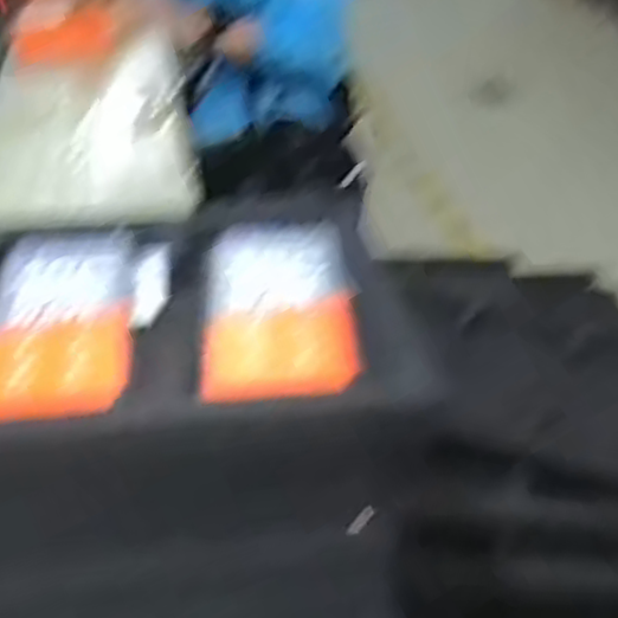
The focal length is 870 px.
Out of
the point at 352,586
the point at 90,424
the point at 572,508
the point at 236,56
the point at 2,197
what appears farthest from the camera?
the point at 236,56

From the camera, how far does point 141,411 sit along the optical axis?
423mm

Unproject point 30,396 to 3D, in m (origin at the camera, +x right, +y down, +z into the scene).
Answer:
(-0.138, 0.043, 0.423)

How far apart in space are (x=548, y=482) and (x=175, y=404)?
45.6 centimetres

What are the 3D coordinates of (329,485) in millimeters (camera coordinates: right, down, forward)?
(11, 93, 456)

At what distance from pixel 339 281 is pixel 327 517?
0.145 meters

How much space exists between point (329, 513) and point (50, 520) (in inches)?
5.83

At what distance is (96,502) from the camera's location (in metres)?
0.450

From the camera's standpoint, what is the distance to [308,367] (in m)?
0.449

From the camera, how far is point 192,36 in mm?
1696

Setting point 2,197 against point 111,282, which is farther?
point 2,197

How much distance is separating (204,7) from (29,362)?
1.349 metres

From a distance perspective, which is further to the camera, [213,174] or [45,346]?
[213,174]

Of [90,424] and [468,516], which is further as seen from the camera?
[468,516]

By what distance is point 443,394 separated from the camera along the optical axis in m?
0.895

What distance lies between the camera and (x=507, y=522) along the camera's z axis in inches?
30.10

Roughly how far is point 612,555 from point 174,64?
1.221 metres

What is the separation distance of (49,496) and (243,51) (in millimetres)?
1388

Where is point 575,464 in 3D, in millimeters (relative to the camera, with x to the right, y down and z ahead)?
(235, 138, 772)

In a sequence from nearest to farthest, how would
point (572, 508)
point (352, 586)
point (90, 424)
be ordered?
point (90, 424)
point (352, 586)
point (572, 508)

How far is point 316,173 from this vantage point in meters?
1.783

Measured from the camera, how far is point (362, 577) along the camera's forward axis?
490mm

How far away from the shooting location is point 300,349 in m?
0.453
